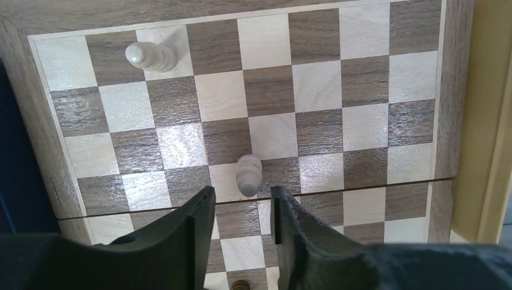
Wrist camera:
(1) Depth estimate for the board at (361, 127), please. Use centimeters.
Solution: about 17.2 centimeters
(2) How far must the arm move sideways so the gripper is aligned with the board at (361, 127), in centimeters?
Solution: right by 7.6 centimeters
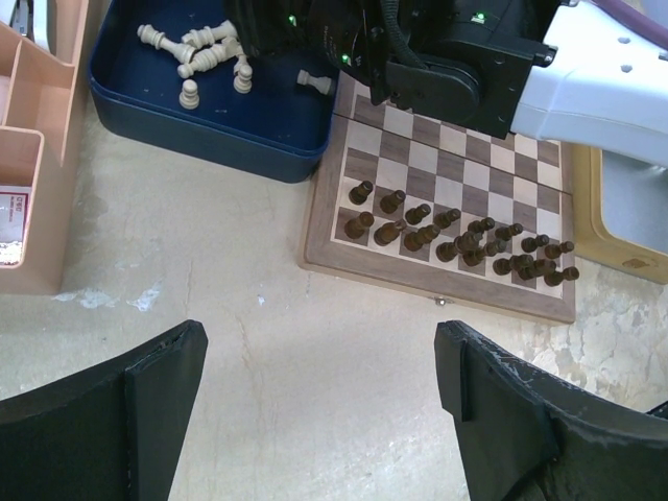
(3) Depth estimate for the board at (444, 168), please. Use centimeters.
Solution: about 44.3 centimeters
(4) How far must the arm move sideways so the gripper is aligned with the board at (444, 168), in centimeters?
Solution: right by 10.2 centimeters
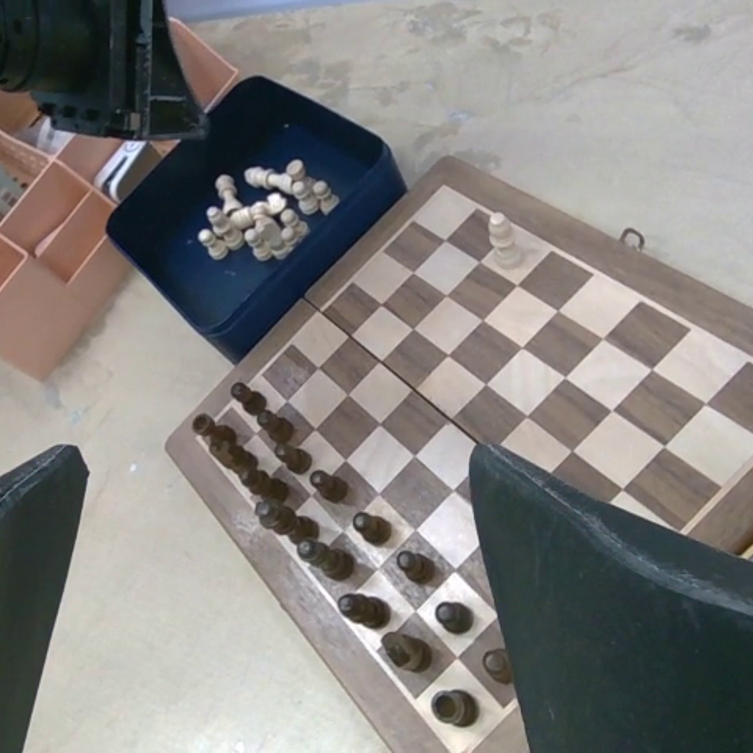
(5) Depth estimate for the board at (546, 361), please. Use centimeters.
Solution: about 38.2 centimeters
(6) How far must the arm move sideways so the gripper is aligned with the board at (546, 361), in centimeters?
Solution: right by 15.0 centimeters
